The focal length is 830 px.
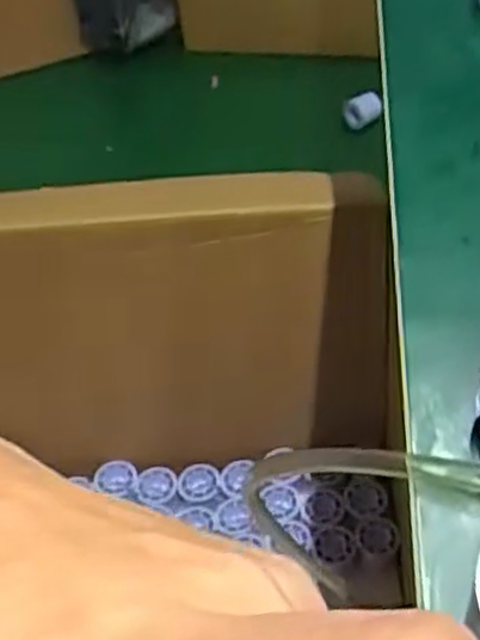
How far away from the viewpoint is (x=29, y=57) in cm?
201.2

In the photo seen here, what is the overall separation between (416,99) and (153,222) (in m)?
0.47

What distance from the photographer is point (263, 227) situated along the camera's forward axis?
2.765 feet

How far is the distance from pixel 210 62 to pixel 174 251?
4.260ft

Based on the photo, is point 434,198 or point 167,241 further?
point 167,241

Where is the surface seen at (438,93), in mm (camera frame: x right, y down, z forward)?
(97, -109, 413)

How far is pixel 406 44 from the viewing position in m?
0.44

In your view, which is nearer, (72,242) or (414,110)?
(414,110)

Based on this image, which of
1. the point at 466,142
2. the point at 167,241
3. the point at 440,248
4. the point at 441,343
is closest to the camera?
the point at 441,343

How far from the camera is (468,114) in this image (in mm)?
399

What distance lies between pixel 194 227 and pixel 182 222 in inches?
0.49

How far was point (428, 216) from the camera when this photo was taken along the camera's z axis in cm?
35.1

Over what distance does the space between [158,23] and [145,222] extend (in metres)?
1.24

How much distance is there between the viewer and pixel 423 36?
44.7 centimetres

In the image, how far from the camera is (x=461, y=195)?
0.36 m

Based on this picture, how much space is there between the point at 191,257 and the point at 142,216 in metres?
0.06

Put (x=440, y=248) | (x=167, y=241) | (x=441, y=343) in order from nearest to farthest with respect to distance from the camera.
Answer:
(x=441, y=343)
(x=440, y=248)
(x=167, y=241)

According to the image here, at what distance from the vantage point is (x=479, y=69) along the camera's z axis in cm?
42.3

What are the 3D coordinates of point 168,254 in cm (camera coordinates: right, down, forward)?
(-7.2, -6.5, 87.5)

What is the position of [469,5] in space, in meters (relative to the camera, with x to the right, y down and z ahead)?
(0.125, -0.170, 0.466)

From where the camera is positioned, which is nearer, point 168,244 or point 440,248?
point 440,248

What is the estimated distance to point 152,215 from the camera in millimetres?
851
